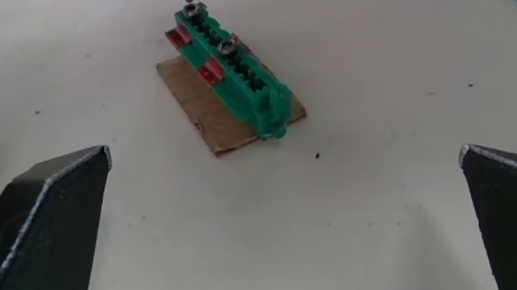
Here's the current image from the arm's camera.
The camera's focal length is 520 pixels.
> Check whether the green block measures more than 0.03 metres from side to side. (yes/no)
no
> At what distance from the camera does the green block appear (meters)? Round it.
0.13 metres
